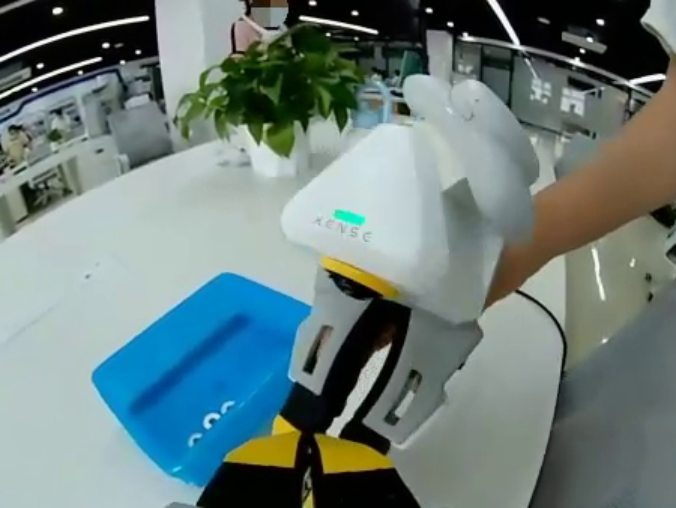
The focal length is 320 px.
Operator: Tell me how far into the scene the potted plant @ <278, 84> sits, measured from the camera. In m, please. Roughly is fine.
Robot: 0.50 meters
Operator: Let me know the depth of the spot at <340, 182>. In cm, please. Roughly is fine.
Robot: 9 centimeters
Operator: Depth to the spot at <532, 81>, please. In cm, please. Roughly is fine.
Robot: 446 centimeters
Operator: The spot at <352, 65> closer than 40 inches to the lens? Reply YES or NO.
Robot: YES
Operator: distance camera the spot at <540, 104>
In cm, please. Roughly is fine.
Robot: 459 centimeters
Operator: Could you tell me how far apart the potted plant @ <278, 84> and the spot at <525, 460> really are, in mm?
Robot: 614 millimeters
